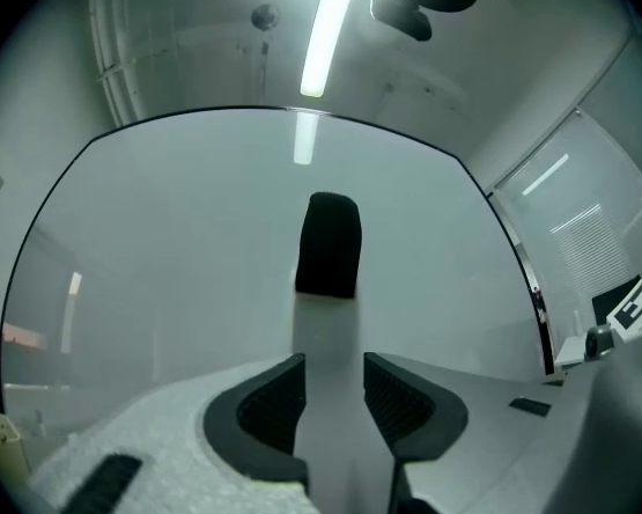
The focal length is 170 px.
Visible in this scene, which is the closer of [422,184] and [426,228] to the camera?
[426,228]

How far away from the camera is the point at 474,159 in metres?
1.508

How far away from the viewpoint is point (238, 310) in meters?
0.134

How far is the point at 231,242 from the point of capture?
163 mm

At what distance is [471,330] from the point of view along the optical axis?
0.163 m

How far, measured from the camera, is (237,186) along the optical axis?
19.9 cm

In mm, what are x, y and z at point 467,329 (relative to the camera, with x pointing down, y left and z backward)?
(88, -182, -163)

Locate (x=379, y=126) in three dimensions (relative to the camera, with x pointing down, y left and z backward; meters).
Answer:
(-0.354, -0.152, -0.399)

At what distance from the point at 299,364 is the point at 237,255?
113mm

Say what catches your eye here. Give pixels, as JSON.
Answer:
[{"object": "eraser", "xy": [329, 248]}]

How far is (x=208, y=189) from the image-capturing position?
19.1 centimetres

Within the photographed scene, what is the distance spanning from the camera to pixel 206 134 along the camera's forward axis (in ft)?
0.826

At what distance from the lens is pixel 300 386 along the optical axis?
3.46 inches

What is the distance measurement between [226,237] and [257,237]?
0.103 ft

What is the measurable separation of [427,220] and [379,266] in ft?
0.446

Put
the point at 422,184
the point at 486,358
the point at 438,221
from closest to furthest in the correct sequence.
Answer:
the point at 486,358 < the point at 438,221 < the point at 422,184

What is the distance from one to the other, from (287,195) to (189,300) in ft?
0.501
